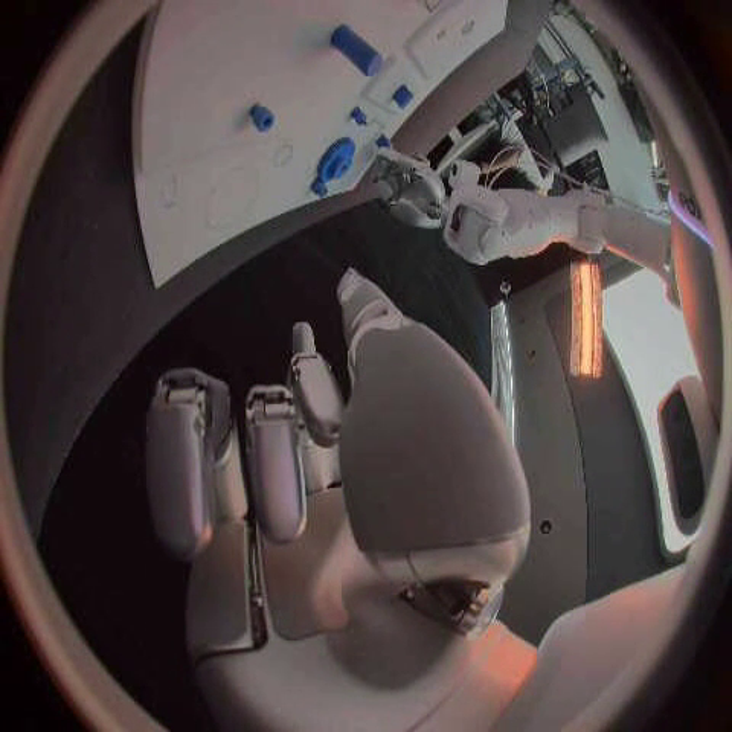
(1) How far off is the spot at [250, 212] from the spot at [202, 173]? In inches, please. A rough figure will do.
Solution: 4 inches
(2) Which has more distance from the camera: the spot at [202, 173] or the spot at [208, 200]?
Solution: The spot at [208, 200]
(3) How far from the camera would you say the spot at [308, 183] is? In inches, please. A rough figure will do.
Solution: 10 inches
